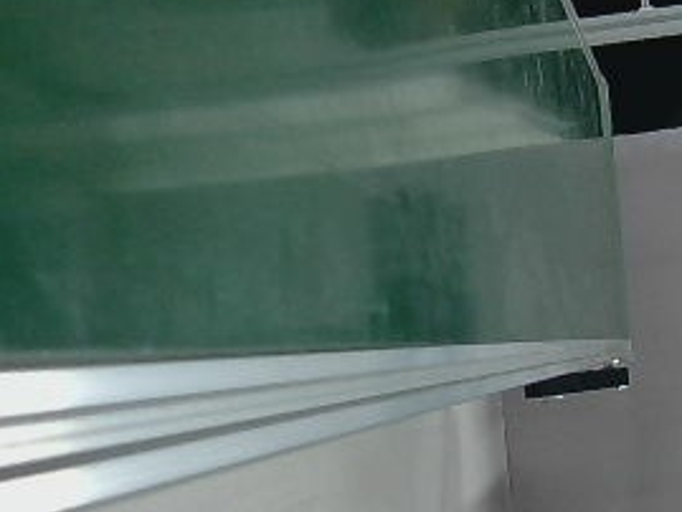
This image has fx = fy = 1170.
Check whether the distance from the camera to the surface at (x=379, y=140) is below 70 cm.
Yes.
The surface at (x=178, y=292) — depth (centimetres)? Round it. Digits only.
19
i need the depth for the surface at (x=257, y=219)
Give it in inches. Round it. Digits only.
9
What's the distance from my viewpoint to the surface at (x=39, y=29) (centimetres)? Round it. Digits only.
16
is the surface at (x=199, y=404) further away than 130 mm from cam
Yes.
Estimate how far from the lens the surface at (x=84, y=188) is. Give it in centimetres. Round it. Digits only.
16
